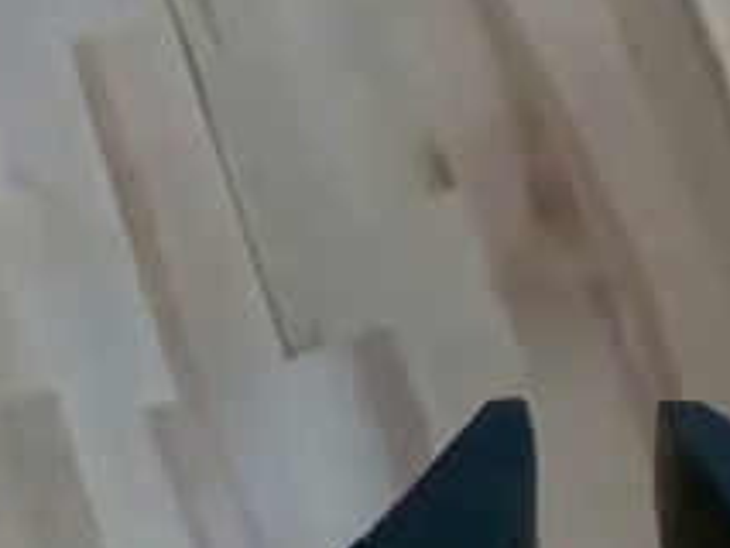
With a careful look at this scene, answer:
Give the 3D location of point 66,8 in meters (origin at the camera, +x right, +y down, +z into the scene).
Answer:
(-0.122, -0.111, 0.483)

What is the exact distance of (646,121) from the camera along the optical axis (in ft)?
1.49

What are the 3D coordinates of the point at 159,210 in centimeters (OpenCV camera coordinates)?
(-8.0, -2.6, 46.3)

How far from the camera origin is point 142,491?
1.447ft

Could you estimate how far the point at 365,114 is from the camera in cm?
46.5

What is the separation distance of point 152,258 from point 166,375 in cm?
4.7

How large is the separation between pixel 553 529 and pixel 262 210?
0.17 metres

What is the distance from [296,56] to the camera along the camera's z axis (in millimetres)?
472

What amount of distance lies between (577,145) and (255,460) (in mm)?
181

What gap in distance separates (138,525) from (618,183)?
9.12 inches

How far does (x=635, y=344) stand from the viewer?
437mm

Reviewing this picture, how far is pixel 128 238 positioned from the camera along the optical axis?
0.46m

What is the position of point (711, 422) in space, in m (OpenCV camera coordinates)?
(0.031, 0.013, 0.097)

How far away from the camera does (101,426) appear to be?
1.468 ft

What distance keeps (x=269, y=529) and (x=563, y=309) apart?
5.61 inches

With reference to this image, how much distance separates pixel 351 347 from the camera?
44.6 cm

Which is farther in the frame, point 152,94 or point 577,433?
point 152,94

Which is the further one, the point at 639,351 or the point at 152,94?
the point at 152,94

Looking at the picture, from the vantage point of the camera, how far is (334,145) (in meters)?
0.46

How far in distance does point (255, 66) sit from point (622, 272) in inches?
6.83
